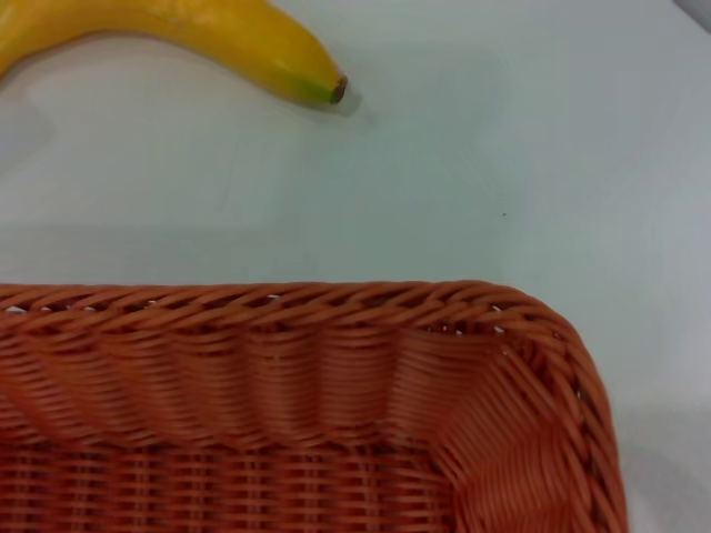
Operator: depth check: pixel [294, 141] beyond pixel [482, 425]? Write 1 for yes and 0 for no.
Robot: 1
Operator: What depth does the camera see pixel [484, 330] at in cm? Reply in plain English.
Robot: About 20.8 cm from the camera.
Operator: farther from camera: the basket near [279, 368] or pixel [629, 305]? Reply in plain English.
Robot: pixel [629, 305]
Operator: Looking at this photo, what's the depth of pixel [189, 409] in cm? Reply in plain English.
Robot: Depth: 24.1 cm.
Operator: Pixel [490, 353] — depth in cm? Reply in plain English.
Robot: Close to 21.4 cm.
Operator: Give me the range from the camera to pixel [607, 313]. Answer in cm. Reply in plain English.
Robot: Approximately 29.1 cm.
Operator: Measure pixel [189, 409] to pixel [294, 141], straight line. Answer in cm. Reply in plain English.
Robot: 13.8 cm or so.
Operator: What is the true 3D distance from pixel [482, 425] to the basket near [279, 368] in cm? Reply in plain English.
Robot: I get 7.2 cm.
